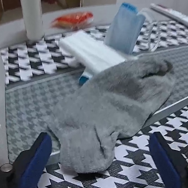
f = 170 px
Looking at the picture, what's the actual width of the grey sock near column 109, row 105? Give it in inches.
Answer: Around 3.0 in
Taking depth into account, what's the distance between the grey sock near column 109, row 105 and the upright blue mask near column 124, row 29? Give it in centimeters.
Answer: Around 10.4 cm
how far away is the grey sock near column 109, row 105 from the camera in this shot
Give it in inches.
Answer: Around 6.9 in
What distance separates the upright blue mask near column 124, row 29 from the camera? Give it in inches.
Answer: Around 8.1 in
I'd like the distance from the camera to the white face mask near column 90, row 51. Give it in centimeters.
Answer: Around 19.7 cm
